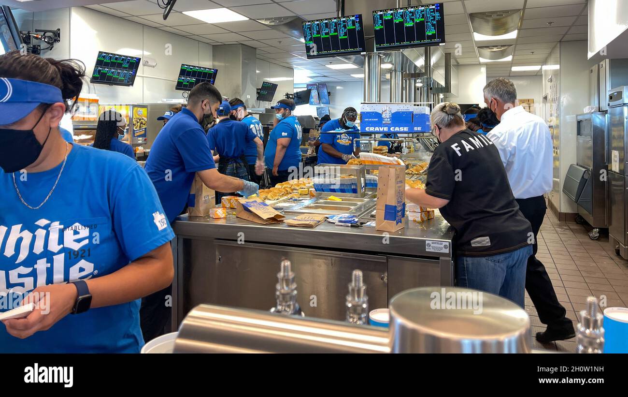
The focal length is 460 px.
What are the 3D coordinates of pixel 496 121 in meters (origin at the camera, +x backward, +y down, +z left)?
(-4.83, -0.80, -1.90)

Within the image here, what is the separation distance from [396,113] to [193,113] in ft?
6.12

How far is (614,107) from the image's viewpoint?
6.17 meters

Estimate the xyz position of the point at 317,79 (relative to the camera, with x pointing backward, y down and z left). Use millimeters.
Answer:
(-17562, -4524, -137)

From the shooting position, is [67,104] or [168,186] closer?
[67,104]

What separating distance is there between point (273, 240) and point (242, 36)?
8.36 m

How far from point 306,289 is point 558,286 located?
3501mm

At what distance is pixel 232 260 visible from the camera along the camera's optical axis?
2.98m

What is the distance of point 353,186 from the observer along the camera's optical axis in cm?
397

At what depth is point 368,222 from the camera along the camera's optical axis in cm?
291

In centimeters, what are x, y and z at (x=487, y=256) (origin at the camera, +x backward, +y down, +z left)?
(-258, 32, -97)

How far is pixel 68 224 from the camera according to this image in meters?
1.32

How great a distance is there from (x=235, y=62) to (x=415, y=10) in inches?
261

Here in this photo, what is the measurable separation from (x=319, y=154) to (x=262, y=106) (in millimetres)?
6213

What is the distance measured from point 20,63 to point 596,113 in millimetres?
7905

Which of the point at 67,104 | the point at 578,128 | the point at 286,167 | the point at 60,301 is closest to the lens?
the point at 60,301

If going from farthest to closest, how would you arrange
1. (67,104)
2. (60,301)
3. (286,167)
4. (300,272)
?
(286,167) → (300,272) → (67,104) → (60,301)

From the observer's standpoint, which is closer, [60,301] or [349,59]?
[60,301]

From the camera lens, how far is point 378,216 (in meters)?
2.67

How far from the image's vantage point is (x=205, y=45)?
1096 centimetres

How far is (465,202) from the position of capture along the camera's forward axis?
102 inches

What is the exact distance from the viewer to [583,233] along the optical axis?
307 inches

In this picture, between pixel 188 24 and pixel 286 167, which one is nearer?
pixel 286 167
